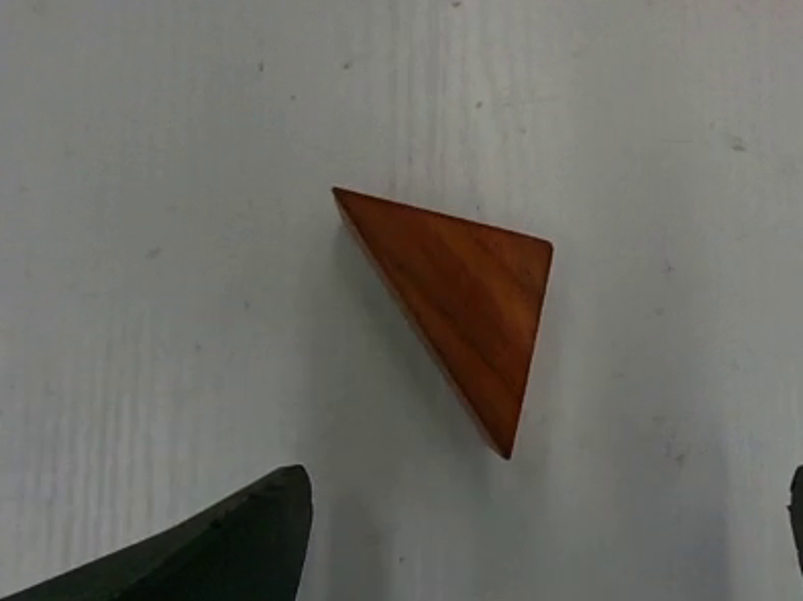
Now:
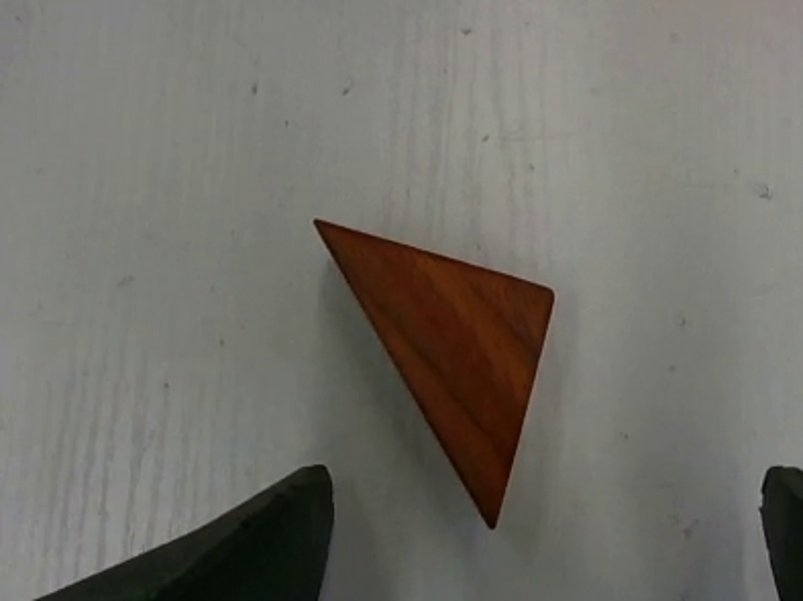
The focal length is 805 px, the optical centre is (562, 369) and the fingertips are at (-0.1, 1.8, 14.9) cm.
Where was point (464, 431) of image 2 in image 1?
[478, 373]
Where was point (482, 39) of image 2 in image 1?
[470, 11]
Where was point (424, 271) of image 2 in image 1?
[436, 231]
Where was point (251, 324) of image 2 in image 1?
[272, 289]
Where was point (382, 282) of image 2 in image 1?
[397, 242]
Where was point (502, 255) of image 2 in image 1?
[499, 214]
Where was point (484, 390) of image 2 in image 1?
[494, 335]
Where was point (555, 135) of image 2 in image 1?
[543, 99]
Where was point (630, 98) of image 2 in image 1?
[611, 61]
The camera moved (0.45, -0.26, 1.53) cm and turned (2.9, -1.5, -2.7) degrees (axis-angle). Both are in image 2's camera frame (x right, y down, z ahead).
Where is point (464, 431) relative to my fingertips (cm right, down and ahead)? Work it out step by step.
Same point in image 1: (478, 373)
Lens distortion: small
Corrected for the turn = (478, 373) rotated by (-2.9, 1.5, 2.7) degrees = (498, 410)
Parallax in x = 498 - 464 = 34 px
Pixels from centre = 498 - 562 = -64 px
Depth = (focal length · move right - pixels from centre · move ahead) / parallax = (805 · 0.45 - (-64) · 1.53) / 34 = (362.25 - (-97.92)) / 34 = 460.17 / 34 = 13.5 cm
Right of the camera = (x - centre x) · depth / focal length = (464 - 562) · 13.5 / 805 = -1.6 cm
Down from the camera = (y - centre y) · depth / focal length = (431 - 369) · 13.5 / 805 = 1.0 cm
Offset = (right, down, depth) - fingertips = (-1.6, 1.0, 13.5) - (-0.1, 1.8, 14.9) = (-1.5, -0.8, -1.4) cm
Between the fingers? maybe
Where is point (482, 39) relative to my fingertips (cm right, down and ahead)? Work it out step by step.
Same point in image 1: (470, 11)
Lens distortion: small
Corrected for the turn = (470, 11) rotated by (-2.9, 1.5, 2.7) degrees = (509, 56)
Parallax in x = 509 - 482 = 27 px
Pixels from centre = 509 - 562 = -53 px
Depth = (focal length · move right - pixels from centre · move ahead) / parallax = (805 · 0.45 - (-53) · 1.53) / 27 = (362.25 - (-81.09)) / 27 = 443.34 / 27 = 16.4 cm
Right of the camera = (x - centre x) · depth / focal length = (482 - 562) · 16.4 / 805 = -1.6 cm
Down from the camera = (y - centre y) · depth / focal length = (39 - 369) · 16.4 / 805 = -6.7 cm
Offset = (right, down, depth) - fingertips = (-1.6, -6.7, 16.4) - (-0.1, 1.8, 14.9) = (-1.5, -8.5, 1.5) cm
Between the fingers? no
